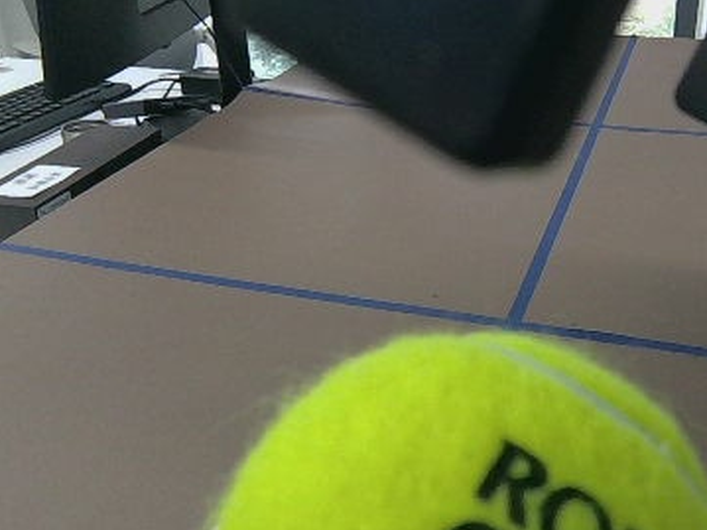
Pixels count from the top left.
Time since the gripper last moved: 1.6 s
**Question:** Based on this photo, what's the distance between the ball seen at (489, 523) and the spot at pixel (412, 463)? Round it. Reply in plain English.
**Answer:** Best guess: 1cm.

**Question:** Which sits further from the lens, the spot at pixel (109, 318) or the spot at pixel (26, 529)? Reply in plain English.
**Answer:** The spot at pixel (109, 318) is further away.

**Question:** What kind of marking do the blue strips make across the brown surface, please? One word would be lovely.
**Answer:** Lines

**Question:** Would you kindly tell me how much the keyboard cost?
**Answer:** The photo can't show its price

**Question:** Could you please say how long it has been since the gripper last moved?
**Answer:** 1.6 s

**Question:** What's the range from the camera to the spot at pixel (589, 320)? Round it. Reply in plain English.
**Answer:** Its depth is about 58cm.

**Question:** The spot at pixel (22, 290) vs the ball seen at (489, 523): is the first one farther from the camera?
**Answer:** yes

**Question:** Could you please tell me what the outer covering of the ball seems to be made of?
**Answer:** Fuzzy felt

